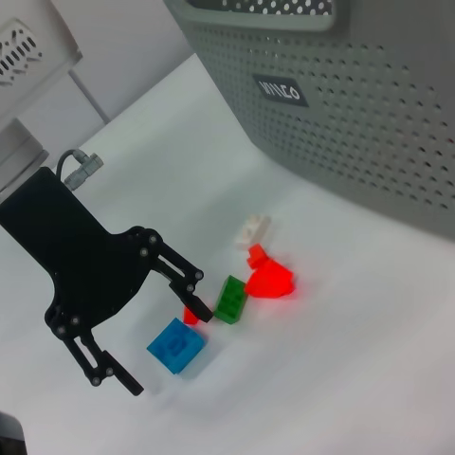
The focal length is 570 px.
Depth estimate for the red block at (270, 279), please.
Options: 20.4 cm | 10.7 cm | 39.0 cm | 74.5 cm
39.0 cm
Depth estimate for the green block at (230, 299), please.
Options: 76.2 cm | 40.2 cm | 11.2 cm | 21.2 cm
40.2 cm
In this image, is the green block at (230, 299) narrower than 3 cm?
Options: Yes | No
Yes
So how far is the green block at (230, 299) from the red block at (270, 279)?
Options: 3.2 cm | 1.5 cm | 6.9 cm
3.2 cm
